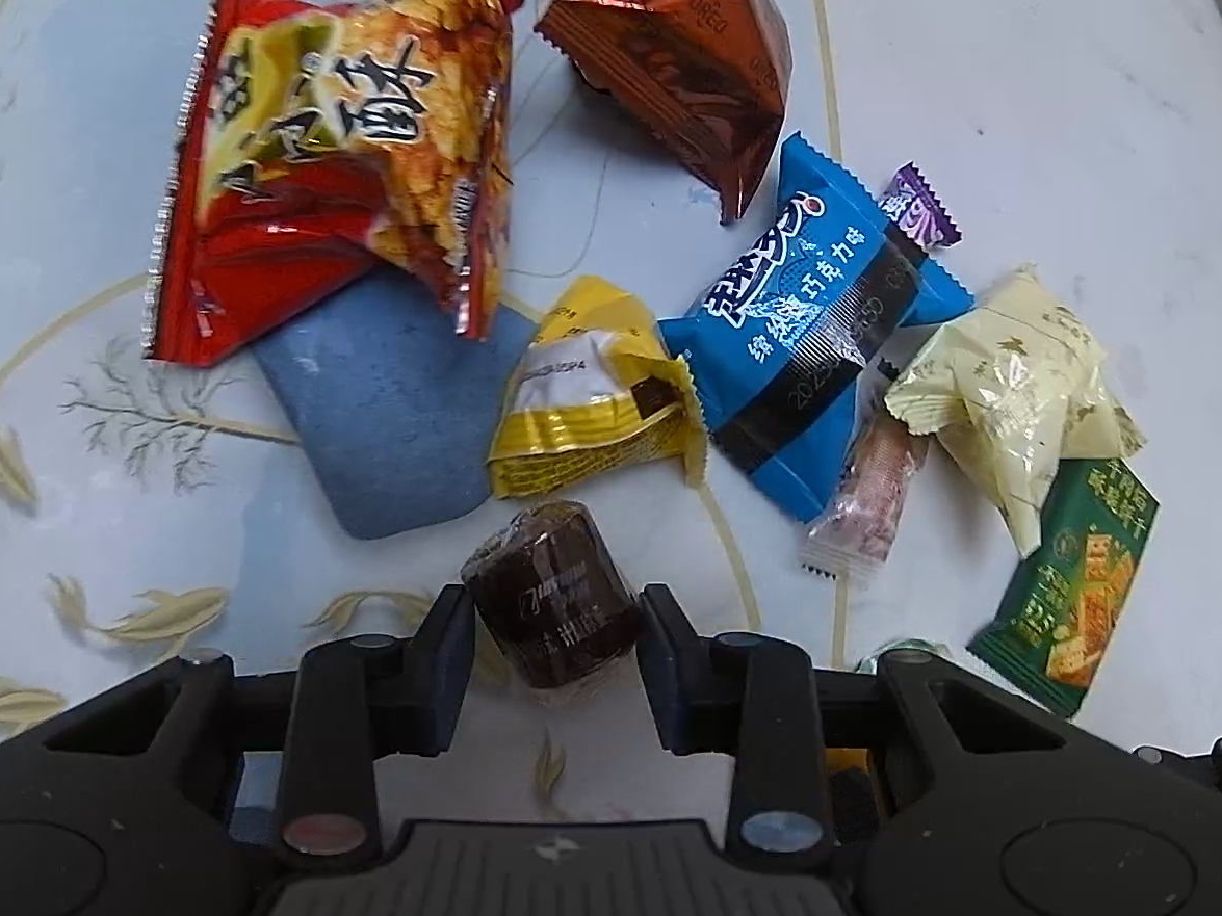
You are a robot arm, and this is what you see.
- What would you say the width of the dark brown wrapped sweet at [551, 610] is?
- 2.6 centimetres
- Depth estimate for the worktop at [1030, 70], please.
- 25.1 centimetres
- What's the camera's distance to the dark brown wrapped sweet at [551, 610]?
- 13.5 centimetres
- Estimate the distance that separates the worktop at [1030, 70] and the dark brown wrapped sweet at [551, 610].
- 28.6 centimetres
